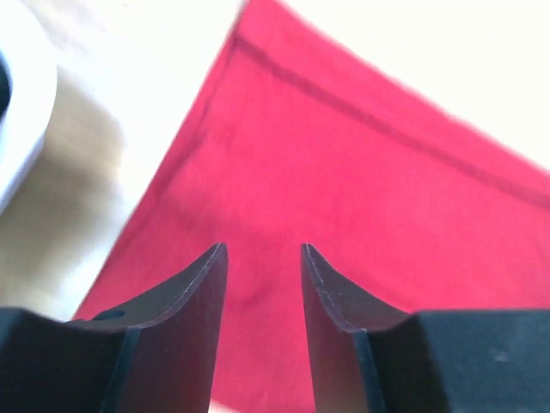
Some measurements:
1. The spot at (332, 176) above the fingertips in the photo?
Yes.
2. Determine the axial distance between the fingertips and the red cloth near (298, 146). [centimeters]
About 12.2 cm, forward only.
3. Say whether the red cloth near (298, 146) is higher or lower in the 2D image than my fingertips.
The red cloth near (298, 146) is higher in the 2D image.
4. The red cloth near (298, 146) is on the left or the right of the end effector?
Easy: right.
